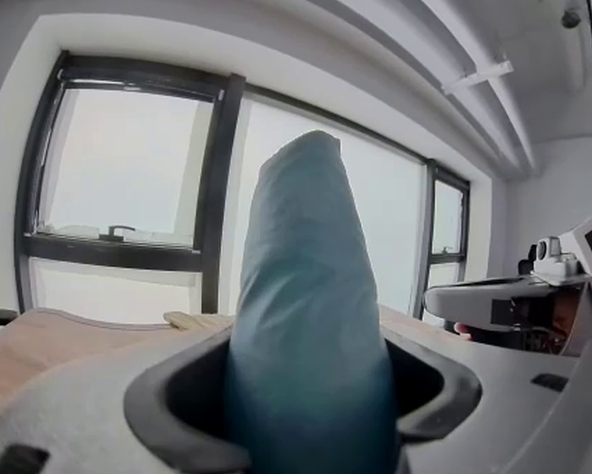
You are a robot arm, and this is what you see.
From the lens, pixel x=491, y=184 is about 1816mm away.
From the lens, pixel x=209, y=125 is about 880mm away.
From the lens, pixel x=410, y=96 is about 1054mm away.
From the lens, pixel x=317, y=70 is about 778mm away.
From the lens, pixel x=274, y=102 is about 1023mm away.
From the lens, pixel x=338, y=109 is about 1104mm away.
